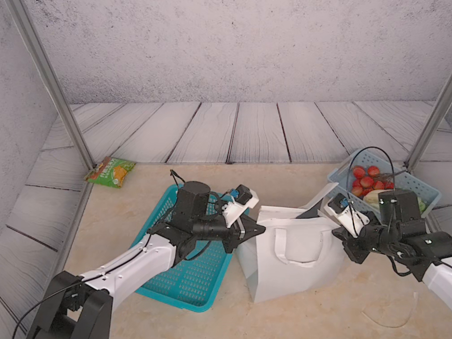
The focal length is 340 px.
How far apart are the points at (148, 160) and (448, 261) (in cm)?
101.6
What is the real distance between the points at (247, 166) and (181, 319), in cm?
58.4
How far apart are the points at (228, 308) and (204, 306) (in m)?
0.123
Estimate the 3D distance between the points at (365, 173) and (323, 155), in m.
0.170
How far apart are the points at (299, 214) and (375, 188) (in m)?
0.464
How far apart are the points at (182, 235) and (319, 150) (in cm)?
74.6
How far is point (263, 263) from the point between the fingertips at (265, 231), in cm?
8.5
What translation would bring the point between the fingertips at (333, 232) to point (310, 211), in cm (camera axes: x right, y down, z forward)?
-6.1, -5.2, -3.3
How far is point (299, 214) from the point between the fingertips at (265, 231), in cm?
8.9
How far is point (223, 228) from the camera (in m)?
0.730
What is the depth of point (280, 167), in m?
1.235
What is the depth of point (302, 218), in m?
0.789
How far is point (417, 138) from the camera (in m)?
1.183
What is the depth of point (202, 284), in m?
0.941
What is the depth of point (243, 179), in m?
1.198
